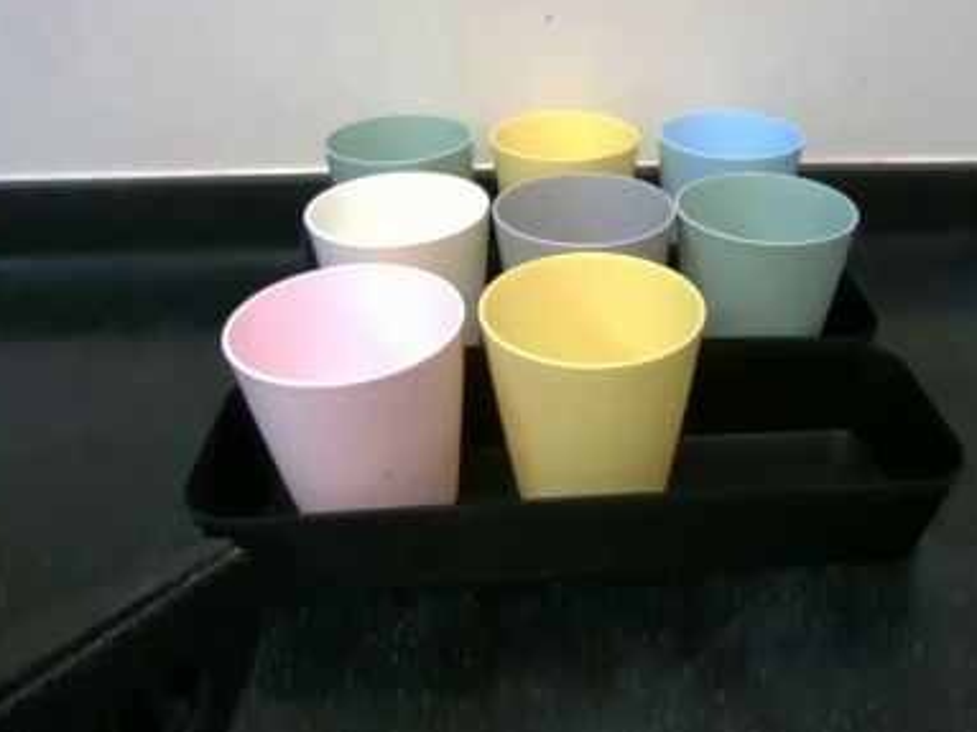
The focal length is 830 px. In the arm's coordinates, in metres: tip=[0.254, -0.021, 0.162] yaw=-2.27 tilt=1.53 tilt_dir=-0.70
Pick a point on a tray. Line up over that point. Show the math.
Tray: at (570, 529)
Spot straight below the gripper: below the picture
Gap right in the picture ≈ -0.020 m
Gap up in the picture ≈ 0.145 m
Picture right, in the arm's axes = (cos(yaw), sin(yaw)) = (cos(-2.27), sin(-2.27)) = (-0.644, -0.765)
Picture up, in the arm's axes = (-sin(yaw), cos(yaw)) = (0.765, -0.644)
Move = gap right × picture right + gap up × picture up = -0.020 × (-0.644, -0.765) + 0.145 × (0.765, -0.644) = (0.124, -0.078) m
New position = tip + move = (0.254, -0.021) + (0.124, -0.078) = (0.378, -0.099) m
Length of the move = √(0.124² + (-0.078)²) = 0.146 m
Lined up before the move (within 0.02 m)? 0.146 ≥ 0.02, so no
